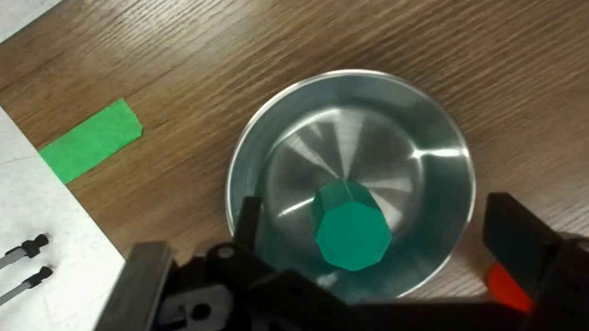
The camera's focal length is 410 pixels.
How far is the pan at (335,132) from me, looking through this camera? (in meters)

0.232 m

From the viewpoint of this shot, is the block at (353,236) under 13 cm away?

nope

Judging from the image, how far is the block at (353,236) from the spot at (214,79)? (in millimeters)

114 mm

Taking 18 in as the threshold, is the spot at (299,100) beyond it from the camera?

nope

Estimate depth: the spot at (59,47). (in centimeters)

22.3 cm

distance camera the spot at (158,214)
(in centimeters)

24.7 cm

